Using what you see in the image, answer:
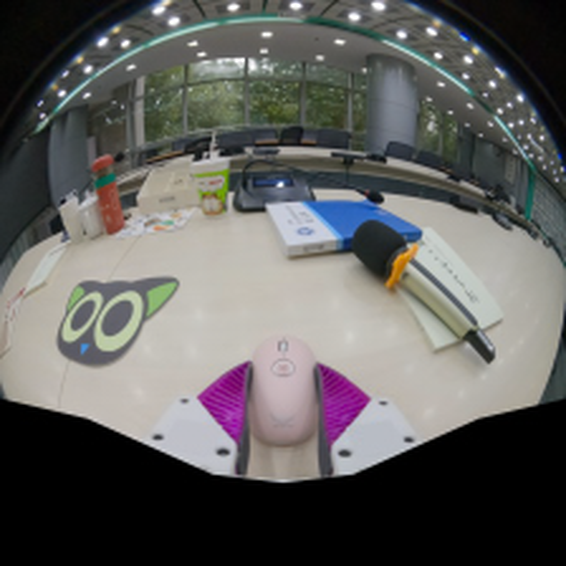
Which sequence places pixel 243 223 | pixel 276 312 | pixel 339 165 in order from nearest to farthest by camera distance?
1. pixel 276 312
2. pixel 243 223
3. pixel 339 165

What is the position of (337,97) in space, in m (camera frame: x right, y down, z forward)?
(1.287, -4.415, 3.716)

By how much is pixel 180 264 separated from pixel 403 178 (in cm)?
196.2

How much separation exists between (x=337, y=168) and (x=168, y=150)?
430.1 centimetres

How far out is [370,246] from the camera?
283mm

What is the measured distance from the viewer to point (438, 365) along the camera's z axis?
0.193 metres

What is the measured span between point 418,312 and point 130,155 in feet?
18.576

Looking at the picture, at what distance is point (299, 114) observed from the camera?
13.045 feet

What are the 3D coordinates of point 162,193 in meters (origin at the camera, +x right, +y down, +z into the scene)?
(-0.339, -0.251, 0.519)

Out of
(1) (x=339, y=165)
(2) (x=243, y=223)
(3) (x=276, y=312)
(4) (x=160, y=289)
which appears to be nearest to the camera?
(3) (x=276, y=312)

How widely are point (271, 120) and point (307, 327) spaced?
5.255 m

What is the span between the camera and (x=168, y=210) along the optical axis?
0.543 m

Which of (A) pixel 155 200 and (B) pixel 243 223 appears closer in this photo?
(B) pixel 243 223

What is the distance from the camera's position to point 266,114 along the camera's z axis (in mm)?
3872

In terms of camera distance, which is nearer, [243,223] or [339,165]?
[243,223]

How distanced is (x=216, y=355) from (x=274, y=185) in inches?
18.13

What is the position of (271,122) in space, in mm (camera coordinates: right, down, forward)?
(-264, -3590, 4009)

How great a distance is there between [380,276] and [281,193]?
0.340m

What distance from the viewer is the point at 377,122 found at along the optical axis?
9.308 feet

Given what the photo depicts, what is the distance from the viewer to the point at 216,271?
32.2 cm

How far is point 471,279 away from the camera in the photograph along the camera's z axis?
29.3 centimetres

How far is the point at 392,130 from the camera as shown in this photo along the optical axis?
8.982 ft

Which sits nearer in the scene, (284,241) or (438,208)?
(284,241)
